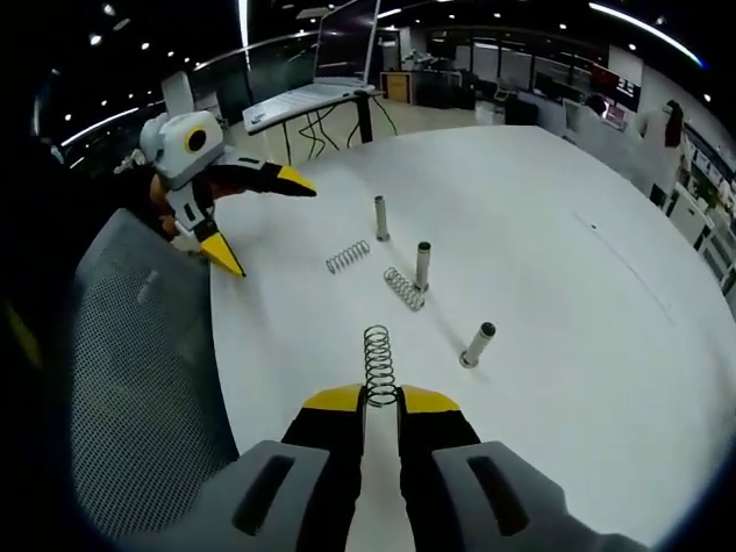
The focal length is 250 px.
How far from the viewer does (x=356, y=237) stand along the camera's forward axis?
1.025ft

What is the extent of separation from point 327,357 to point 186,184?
229 mm

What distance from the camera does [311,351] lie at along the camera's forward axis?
217 mm

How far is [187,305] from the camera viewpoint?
0.25 metres

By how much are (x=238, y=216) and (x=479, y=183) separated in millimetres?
434

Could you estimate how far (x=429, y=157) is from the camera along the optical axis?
18.18 inches

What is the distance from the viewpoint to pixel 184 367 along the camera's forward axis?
0.643 feet

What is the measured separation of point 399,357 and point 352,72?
535 mm

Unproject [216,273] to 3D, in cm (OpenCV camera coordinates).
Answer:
(-21.4, -0.4, 30.1)

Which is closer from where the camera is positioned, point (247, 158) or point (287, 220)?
point (247, 158)

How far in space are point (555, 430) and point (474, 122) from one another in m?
4.20

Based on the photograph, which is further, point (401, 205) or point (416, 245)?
point (401, 205)

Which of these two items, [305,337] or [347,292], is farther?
[347,292]

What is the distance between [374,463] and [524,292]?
0.23m

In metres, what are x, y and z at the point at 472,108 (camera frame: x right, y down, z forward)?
(2.081, -3.420, 3.820)

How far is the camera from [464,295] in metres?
0.24

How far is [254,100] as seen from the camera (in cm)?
410.0

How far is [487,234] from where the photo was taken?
296mm

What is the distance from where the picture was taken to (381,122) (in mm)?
3059

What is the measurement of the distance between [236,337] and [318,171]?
1.191 ft

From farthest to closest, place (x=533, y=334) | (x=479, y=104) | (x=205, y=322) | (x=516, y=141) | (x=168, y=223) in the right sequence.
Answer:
(x=479, y=104), (x=516, y=141), (x=205, y=322), (x=168, y=223), (x=533, y=334)

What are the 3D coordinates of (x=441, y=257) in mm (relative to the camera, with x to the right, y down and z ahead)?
(85, -22, 276)

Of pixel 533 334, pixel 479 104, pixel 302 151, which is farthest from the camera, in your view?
pixel 479 104
